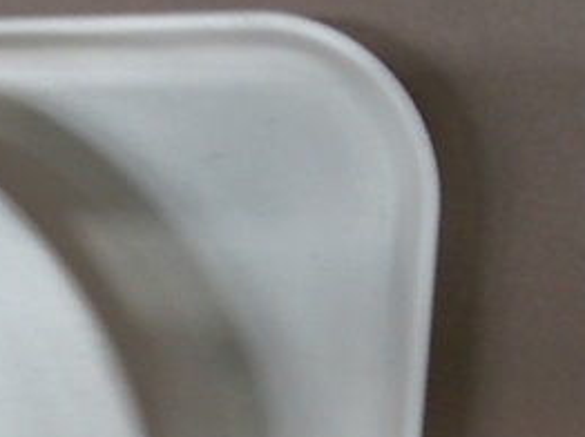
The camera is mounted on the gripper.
pixel x=155, y=123 depth (from camera) = 17.6 cm
d(pixel x=240, y=306, pixel x=418, y=137) = 4.9 cm
pixel x=478, y=215 to pixel x=139, y=137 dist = 6.9 cm
pixel x=132, y=255 distance from viewpoint = 18.2 cm
distance pixel x=155, y=123 to pixel x=362, y=112 = 4.2 cm
